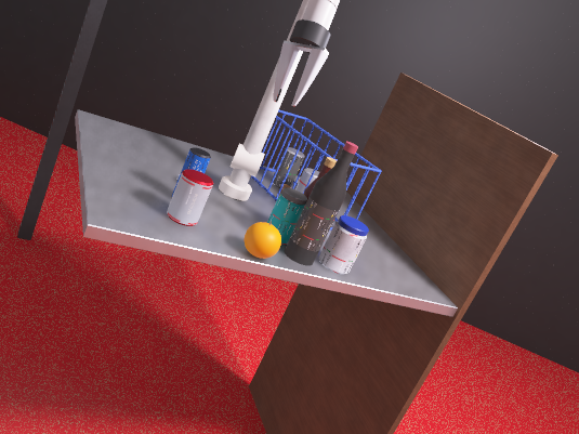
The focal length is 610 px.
(1) Estimate the camera's range to the can at (189,197). Round it.
Solution: 1.3 m.
(2) Could you tell me how far apart the jar at (343,245) and the point at (129,182) really are? Round it.
Solution: Somewhere around 0.5 m.
(3) How much larger is the depth of the point at (185,380) than that of the jar at (343,245)? Round it.
Solution: Looks like 0.9 m.
